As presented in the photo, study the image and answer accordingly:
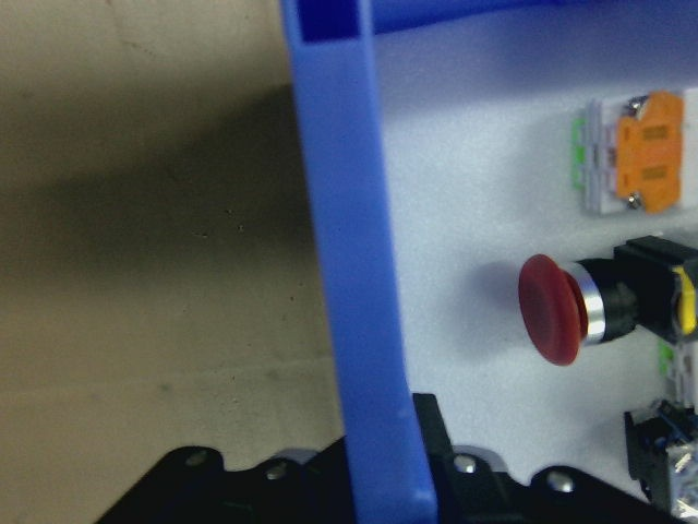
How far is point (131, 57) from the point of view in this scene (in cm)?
21.8

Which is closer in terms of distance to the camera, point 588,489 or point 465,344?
point 588,489

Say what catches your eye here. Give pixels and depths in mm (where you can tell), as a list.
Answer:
- orange switch (650,152)
- red mushroom button (552,308): 195 mm

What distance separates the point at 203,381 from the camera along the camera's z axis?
26.1 centimetres

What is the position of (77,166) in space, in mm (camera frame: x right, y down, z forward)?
(-126, -44, 230)

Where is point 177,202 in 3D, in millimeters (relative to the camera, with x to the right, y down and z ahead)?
(-82, -28, 235)

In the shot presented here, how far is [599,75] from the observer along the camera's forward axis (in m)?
0.200

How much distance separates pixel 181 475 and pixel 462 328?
0.507 feet

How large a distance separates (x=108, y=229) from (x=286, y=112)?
10.1 centimetres

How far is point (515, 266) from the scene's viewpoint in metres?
0.224

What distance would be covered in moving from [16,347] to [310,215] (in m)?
0.164

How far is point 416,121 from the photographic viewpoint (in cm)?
20.7

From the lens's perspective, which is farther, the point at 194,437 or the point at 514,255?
the point at 194,437

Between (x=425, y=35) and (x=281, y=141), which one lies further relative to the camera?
(x=281, y=141)

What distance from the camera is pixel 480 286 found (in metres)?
0.228

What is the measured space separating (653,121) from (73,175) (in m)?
0.245

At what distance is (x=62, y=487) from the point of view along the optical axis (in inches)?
10.95

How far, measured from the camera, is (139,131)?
22.6cm
